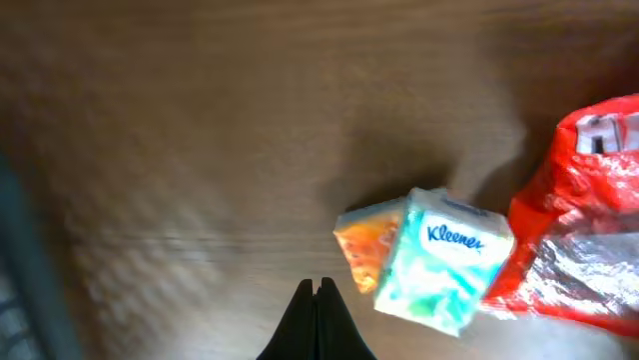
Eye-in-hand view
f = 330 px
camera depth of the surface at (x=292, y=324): 6.7 centimetres
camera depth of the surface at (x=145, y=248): 29.2 centimetres
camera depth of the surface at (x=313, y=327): 6.7 centimetres
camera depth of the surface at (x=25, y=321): 30.3 centimetres
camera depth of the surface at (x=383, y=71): 19.4 centimetres
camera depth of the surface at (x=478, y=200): 20.7 centimetres
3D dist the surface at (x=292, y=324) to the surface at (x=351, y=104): 16.1 centimetres
